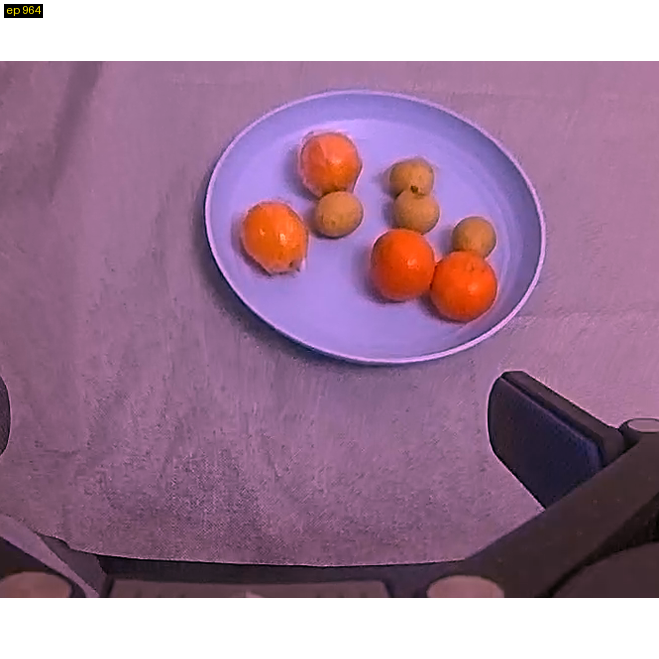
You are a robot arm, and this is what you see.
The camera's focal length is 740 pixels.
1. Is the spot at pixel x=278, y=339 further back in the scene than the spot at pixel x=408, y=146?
No
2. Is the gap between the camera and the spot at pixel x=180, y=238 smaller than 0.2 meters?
No
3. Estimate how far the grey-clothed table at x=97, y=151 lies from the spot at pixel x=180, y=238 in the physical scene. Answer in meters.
0.088 meters
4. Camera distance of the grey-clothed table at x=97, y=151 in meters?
0.442 meters
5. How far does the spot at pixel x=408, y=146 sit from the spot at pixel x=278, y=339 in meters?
0.159 meters
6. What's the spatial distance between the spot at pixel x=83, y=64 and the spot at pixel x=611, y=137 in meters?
0.368 meters
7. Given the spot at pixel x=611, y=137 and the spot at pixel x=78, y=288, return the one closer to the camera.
The spot at pixel x=78, y=288
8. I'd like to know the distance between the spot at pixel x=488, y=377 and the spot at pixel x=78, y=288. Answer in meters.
0.230 meters
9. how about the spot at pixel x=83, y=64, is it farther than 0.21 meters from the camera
Yes
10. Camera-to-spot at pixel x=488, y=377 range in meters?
0.395 meters
